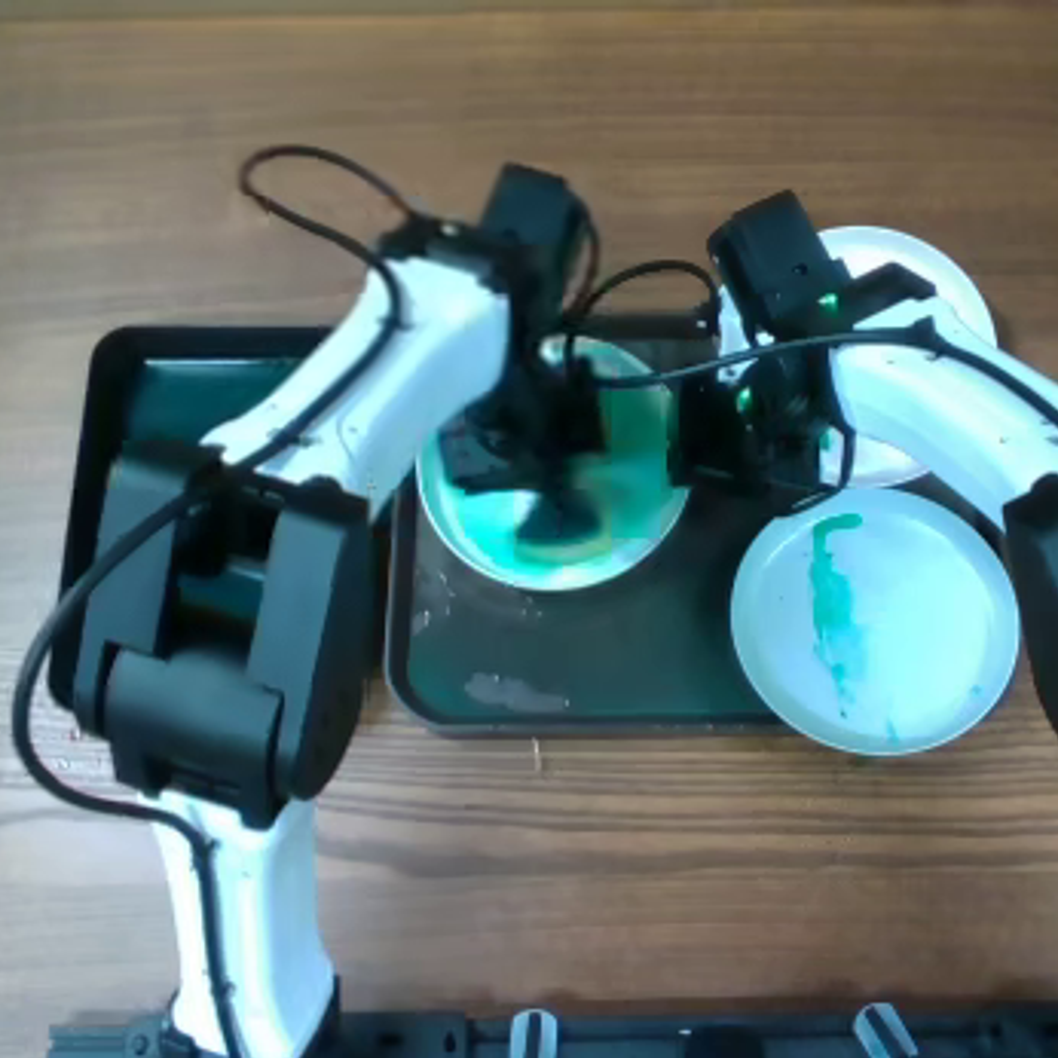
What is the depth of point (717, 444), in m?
0.848
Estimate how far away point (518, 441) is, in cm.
80.6
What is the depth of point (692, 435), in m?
0.842
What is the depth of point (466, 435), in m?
0.842
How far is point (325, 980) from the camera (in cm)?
68.9
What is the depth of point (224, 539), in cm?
53.8
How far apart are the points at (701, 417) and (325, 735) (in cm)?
38.7
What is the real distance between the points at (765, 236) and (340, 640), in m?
0.365
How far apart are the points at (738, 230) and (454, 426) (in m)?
0.209
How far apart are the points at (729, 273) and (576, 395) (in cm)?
12.0
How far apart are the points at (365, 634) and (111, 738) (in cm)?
10.2
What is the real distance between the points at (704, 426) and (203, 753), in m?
0.413
